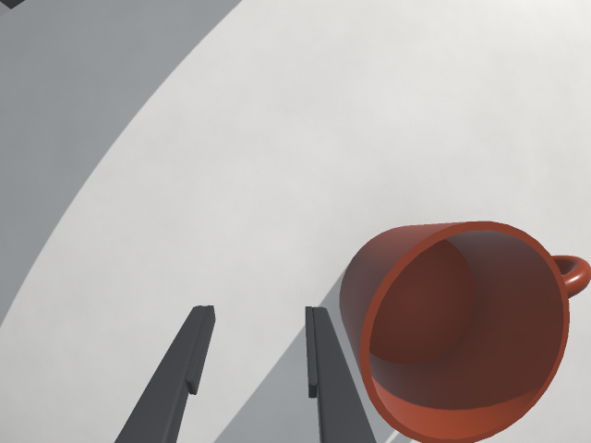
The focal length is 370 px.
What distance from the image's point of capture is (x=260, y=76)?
0.658 ft

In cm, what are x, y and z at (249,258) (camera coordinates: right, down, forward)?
(-2.4, 2.0, 19.8)

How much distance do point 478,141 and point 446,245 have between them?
0.064 meters

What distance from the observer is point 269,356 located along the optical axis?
0.196 metres

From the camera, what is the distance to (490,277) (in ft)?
0.541

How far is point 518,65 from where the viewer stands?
194 mm

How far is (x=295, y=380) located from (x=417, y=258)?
0.310 ft

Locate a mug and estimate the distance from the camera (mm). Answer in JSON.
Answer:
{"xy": [457, 325], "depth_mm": 188}

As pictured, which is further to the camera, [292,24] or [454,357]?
[292,24]

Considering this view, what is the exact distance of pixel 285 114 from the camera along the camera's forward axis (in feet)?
0.654

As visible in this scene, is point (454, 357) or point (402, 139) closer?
point (454, 357)

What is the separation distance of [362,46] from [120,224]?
6.90 inches

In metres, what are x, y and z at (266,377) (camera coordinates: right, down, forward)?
(-0.016, 0.088, 0.196)

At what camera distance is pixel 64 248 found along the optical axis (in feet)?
0.666

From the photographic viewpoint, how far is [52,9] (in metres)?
0.210

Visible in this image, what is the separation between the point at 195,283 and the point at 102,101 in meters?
0.128

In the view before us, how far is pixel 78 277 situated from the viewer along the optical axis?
20.2 centimetres
